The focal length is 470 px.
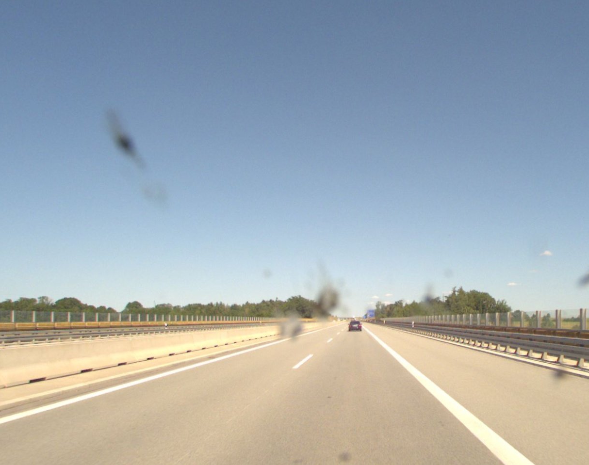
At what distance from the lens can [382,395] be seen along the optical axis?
29.6 ft

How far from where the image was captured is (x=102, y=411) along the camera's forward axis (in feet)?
27.5

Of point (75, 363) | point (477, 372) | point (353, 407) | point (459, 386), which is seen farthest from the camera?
point (75, 363)

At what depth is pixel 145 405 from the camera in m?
8.86

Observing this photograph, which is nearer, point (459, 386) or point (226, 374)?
point (459, 386)

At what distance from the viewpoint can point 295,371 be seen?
45.5ft

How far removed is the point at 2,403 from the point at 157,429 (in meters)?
4.17

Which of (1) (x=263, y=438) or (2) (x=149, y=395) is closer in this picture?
(1) (x=263, y=438)

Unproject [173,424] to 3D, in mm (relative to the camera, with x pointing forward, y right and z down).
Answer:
(6967, -1802, 2868)

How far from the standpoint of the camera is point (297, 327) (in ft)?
197

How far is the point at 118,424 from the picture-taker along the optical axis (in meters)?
7.23

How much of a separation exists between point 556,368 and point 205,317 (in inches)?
2491

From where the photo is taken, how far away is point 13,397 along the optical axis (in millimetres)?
9595

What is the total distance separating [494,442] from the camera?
515cm

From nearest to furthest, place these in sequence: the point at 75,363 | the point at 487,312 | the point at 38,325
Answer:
the point at 75,363 → the point at 487,312 → the point at 38,325

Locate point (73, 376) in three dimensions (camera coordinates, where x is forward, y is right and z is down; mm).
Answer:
(12597, -5701, 3747)

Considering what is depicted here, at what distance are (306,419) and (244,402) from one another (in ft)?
7.00

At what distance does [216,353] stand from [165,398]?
1211cm

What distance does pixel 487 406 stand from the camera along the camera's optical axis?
732 centimetres

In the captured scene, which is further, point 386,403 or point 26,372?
point 26,372

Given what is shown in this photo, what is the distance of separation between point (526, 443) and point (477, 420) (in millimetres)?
1361

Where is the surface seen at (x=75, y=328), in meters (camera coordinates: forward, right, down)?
(38.92, -17.07, 7.69)

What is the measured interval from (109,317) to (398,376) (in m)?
38.2
